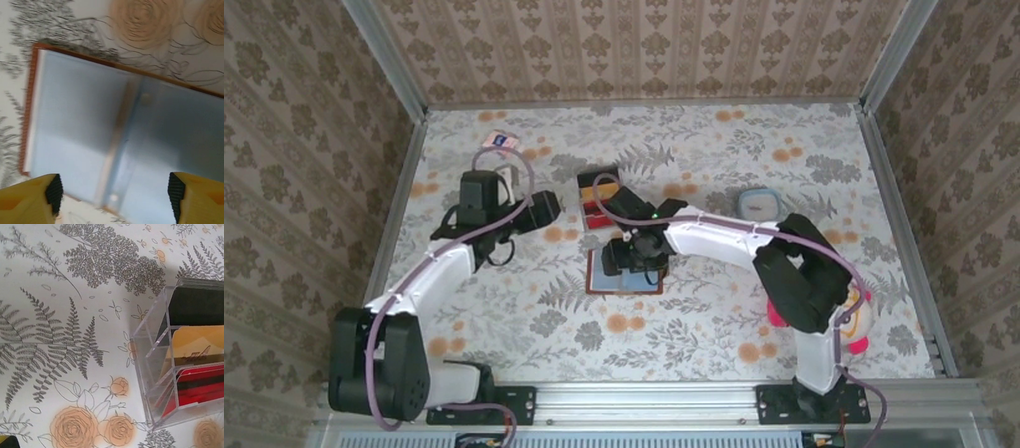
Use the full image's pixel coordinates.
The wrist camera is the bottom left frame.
Would the hand remain short of the red card @ x=207, y=383 following a 28 centimetres forward move along its axis? Answer yes or no.
no
On which side, left or right, of the fingers is the orange card @ x=207, y=346?
right
Advance the TCP 7 centimetres along its approach direction: would it remain short of the orange card @ x=207, y=346? Answer yes or no.
yes
